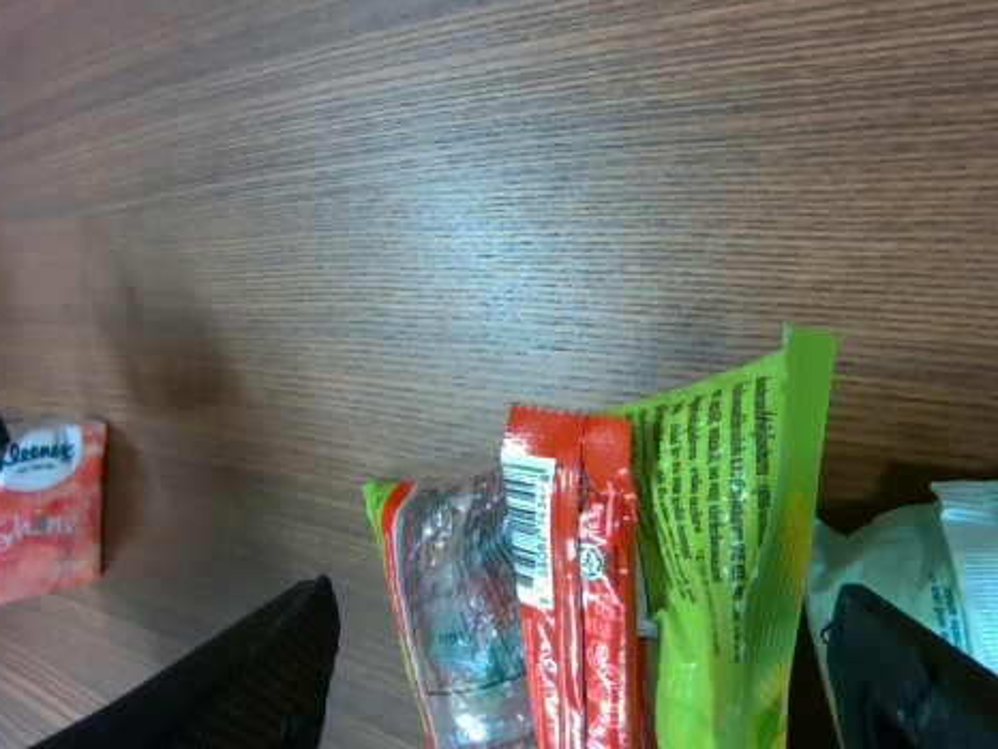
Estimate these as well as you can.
<question>Someone directly behind the camera, looking where it looks, wants to face the red packet at 20,516. Should they turn left or right?
a. right
b. left</question>
<answer>b</answer>
<question>Moving the red packet at 20,516 the greatest distance sideways to touch a side border, which border, right or left, would it touch?
a. right
b. left</question>
<answer>a</answer>
